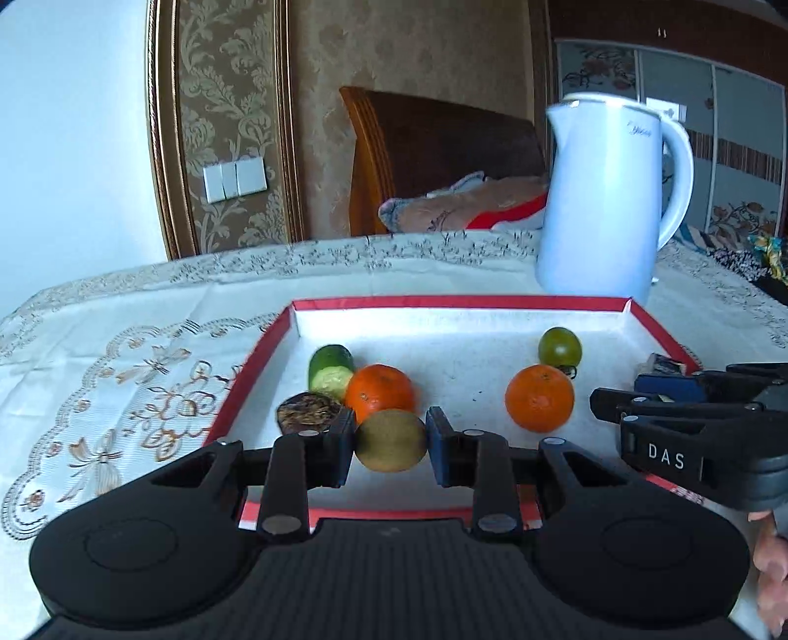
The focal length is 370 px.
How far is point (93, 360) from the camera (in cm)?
29.3
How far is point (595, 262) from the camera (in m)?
0.35
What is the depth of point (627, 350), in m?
0.28
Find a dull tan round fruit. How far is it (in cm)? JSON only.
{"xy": [392, 438], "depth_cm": 13.4}
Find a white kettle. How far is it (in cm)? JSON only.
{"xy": [606, 227], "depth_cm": 32.8}
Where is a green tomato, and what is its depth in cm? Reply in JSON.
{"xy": [559, 345], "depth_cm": 24.7}
